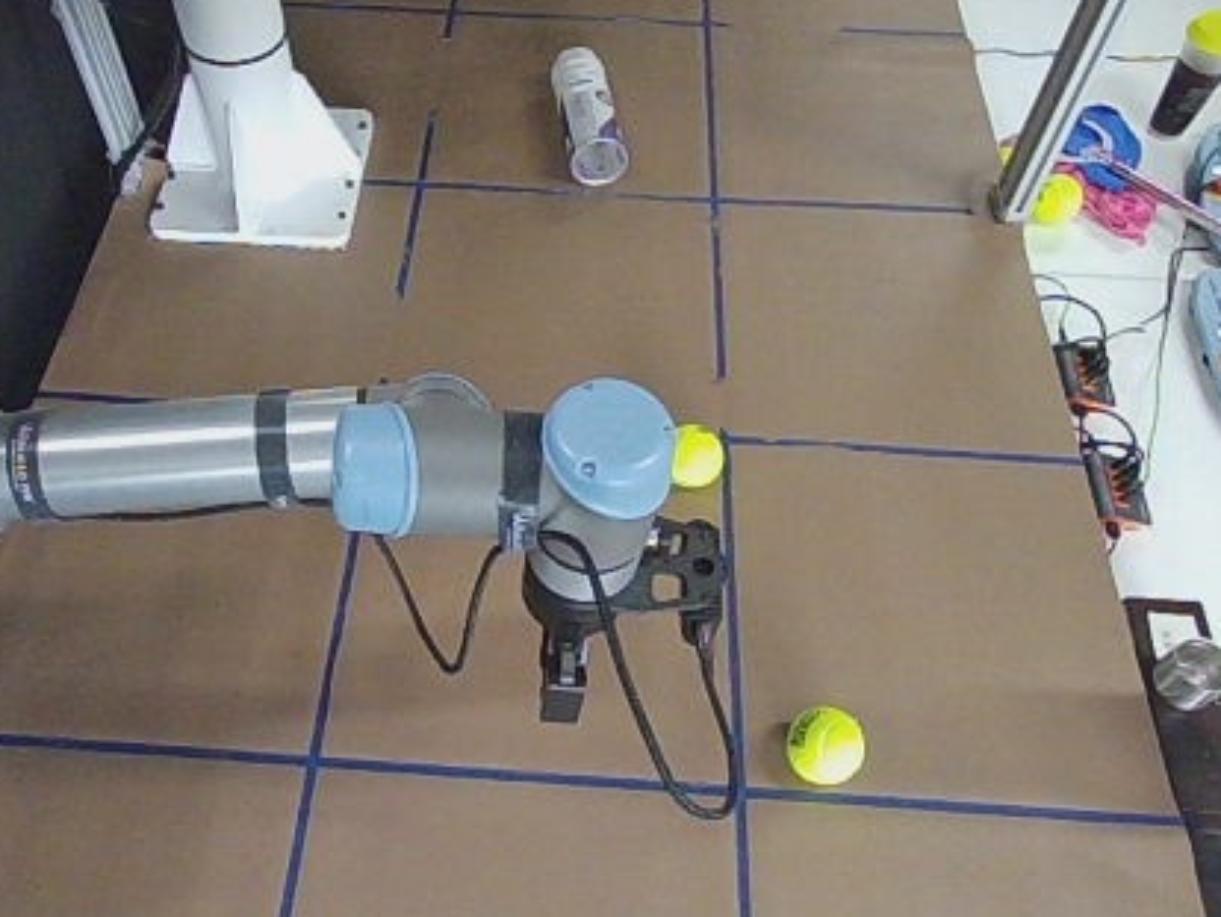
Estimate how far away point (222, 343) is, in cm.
131.6
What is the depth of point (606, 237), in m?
1.42
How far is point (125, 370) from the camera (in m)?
1.29
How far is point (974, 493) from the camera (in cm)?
118.9
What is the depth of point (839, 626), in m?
1.10
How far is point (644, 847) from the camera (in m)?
0.98
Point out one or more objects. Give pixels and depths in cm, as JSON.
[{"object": "clear tennis ball can", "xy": [600, 151], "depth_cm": 149.6}, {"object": "blue plastic toy", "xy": [1104, 131], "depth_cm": 168.9}, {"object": "yellow lid dark bottle", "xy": [1210, 45], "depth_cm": 156.6}, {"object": "small metal cup", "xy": [1192, 673], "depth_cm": 107.9}, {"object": "pink plastic toy", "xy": [1110, 204], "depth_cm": 157.5}, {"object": "white pedestal column", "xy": [252, 157], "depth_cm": 136.9}]
